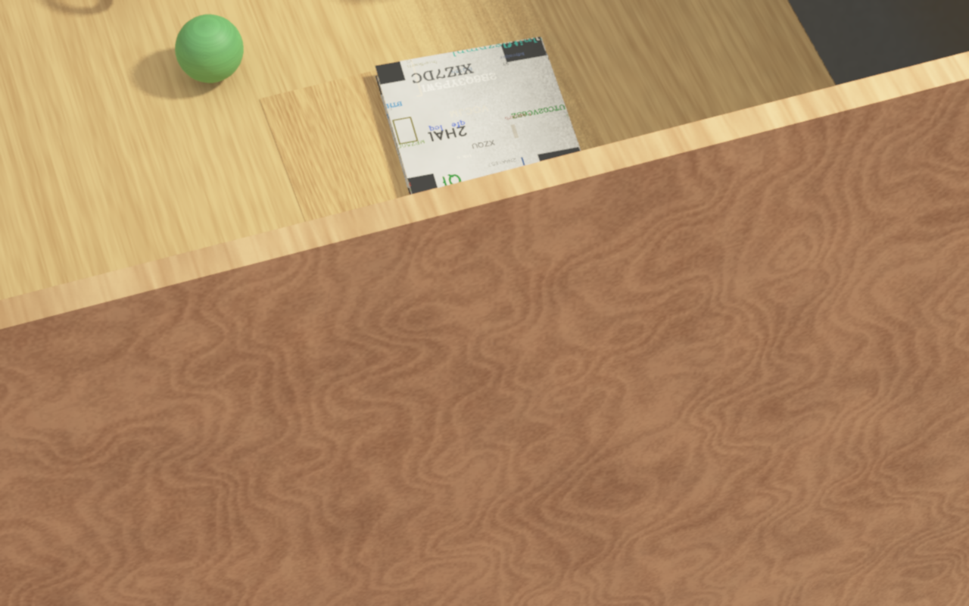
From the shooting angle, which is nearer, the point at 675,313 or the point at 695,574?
the point at 675,313

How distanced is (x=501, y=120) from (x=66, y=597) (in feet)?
2.46

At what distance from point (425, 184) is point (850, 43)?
50.1 centimetres

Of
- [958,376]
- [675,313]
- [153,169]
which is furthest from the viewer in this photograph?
[153,169]

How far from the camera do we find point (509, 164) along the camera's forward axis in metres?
2.14

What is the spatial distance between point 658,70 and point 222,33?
1.326ft

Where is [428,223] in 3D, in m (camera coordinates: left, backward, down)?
(0.033, -1.390, -0.046)

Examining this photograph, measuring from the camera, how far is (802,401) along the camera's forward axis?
169.2cm

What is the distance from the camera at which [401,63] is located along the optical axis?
2.21 metres

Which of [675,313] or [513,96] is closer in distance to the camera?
[675,313]

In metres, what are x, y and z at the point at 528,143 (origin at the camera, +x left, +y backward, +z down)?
(-0.039, -2.152, -0.143)

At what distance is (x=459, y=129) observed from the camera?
2161 mm

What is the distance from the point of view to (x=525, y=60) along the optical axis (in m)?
2.21

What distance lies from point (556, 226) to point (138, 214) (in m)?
0.77

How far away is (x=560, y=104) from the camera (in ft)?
7.15

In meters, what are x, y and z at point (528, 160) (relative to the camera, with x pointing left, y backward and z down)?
(-0.039, -2.140, -0.127)

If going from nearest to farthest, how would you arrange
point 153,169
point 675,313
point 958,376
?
point 675,313 → point 958,376 → point 153,169

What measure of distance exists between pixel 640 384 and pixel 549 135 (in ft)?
1.95

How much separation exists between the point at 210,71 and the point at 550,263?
2.601ft

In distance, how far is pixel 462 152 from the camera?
2145 millimetres

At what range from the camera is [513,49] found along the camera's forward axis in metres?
2.22

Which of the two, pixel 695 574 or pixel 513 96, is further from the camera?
pixel 513 96

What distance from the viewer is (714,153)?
142.8 centimetres
